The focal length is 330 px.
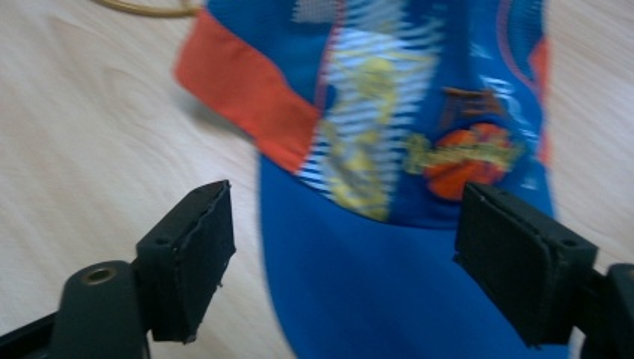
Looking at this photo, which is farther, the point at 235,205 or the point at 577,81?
the point at 577,81

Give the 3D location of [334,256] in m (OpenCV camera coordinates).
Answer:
(0.008, 0.036, 0.152)

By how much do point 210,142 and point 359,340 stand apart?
0.398ft

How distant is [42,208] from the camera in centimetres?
14.8

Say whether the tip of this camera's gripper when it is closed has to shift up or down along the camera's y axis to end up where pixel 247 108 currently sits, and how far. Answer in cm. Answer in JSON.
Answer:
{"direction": "up", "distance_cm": 4.2}

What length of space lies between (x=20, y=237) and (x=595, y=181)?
0.30m

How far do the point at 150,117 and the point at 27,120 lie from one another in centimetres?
6.0

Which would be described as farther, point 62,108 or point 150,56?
point 150,56

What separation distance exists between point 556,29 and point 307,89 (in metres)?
0.23

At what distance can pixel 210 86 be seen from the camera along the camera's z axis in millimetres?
161

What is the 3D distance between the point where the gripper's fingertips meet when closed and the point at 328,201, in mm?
49

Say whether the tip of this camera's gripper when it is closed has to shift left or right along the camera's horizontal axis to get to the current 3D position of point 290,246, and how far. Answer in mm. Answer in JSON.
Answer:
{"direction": "left", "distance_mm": 21}

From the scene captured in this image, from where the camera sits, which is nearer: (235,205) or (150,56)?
(235,205)

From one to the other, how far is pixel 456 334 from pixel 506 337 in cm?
2.2

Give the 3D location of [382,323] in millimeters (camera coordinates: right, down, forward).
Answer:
(29, 63, 142)

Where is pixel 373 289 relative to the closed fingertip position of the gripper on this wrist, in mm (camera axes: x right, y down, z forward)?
(17, 43, 35)

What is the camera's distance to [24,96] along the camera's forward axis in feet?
0.57

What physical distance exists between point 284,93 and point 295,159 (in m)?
0.03

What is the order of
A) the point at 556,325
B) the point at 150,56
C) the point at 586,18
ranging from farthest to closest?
the point at 586,18
the point at 150,56
the point at 556,325

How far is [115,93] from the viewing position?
0.592 ft

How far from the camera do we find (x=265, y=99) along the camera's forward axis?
0.523 ft

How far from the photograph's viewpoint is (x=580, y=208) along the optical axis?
183 mm

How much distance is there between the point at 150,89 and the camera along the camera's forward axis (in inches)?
7.26

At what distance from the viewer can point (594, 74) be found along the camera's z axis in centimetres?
23.6

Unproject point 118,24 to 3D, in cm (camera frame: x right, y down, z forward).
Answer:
(-12.4, -9.7, 20.3)

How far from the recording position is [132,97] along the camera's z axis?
18.0 centimetres

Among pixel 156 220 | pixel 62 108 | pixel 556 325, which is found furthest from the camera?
pixel 62 108
